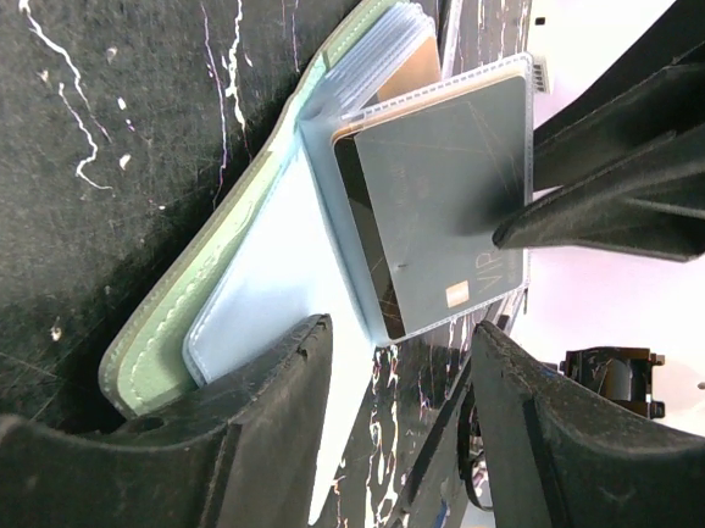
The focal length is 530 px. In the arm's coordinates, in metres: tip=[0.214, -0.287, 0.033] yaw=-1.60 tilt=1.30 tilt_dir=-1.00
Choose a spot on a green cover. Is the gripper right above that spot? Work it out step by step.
Green cover: pixel (144, 377)
Spot straight below the gripper: (313, 316)
Error right in the image: about -0.071 m
Error up in the image: about 0.018 m (measured parallel to the ground, though from here the point appears below the landing spot)
Image right, in the arm's axes = (cos(yaw), sin(yaw)) = (cos(-1.60), sin(-1.60)) = (-0.029, -1.000)
Image up, in the arm's axes = (-sin(yaw), cos(yaw)) = (1.000, -0.029)
Move = error right * image right + error up * image up = -0.071 * (-0.029, -1.000) + 0.018 * (1.000, -0.029) = (0.020, 0.070) m
Goal = tip + move = (0.214, -0.287) + (0.020, 0.070) = (0.234, -0.217) m
Length of the move = sqrt(0.020^2 + 0.070^2) = 0.073 m
Lined up (within 0.02 m)? 0.073 >= 0.02, so no
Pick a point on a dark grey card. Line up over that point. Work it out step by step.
Dark grey card: pixel (432, 166)
Spot straight below the gripper: (313, 316)
Error right in the image: about 0.006 m
Error up in the image: about 0.045 m
Image right, in the arm's axes = (cos(yaw), sin(yaw)) = (cos(-1.60), sin(-1.60)) = (-0.029, -1.000)
Image up, in the arm's axes = (-sin(yaw), cos(yaw)) = (1.000, -0.029)
Move = error right * image right + error up * image up = 0.006 * (-0.029, -1.000) + 0.045 * (1.000, -0.029) = (0.045, -0.007) m
Goal = tip + move = (0.214, -0.287) + (0.045, -0.007) = (0.259, -0.294) m
Length of the move = sqrt(0.045^2 + (-0.007)^2) = 0.046 m
Lined up before moving (within 0.02 m)? 0.046 >= 0.02, so no
